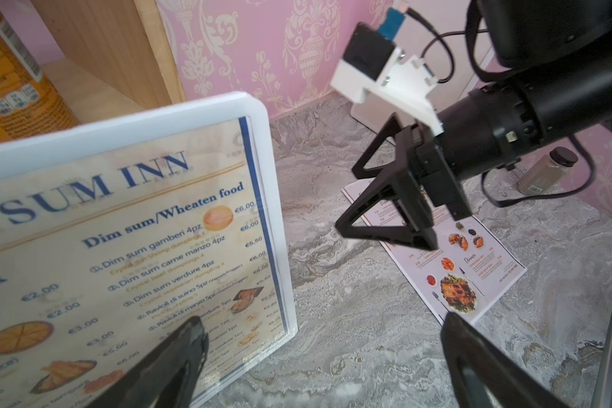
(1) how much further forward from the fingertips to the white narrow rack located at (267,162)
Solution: about 8.6 centimeters
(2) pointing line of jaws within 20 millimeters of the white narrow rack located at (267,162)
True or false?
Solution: false
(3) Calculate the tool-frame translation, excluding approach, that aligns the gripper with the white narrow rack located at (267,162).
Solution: left 3.7 centimeters; up 3.0 centimeters
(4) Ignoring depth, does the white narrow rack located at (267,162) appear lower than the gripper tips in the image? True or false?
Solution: false
